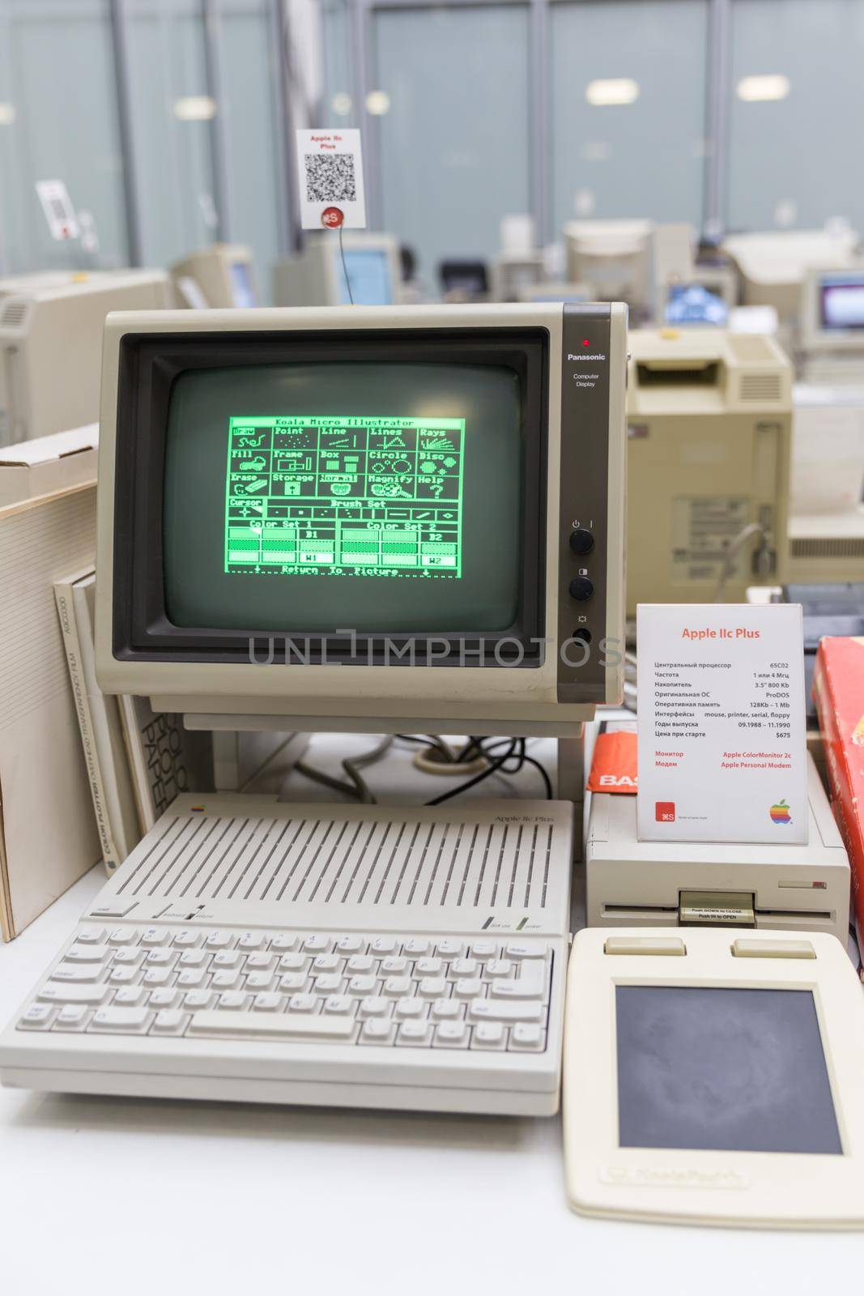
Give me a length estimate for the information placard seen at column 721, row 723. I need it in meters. 0.143 metres
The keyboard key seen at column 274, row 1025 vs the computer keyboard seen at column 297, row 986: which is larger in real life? The computer keyboard
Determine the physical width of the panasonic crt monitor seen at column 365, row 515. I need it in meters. 0.333 metres
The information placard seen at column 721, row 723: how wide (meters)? 0.099 metres
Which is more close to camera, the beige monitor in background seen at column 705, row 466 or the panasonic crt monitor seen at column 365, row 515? The panasonic crt monitor
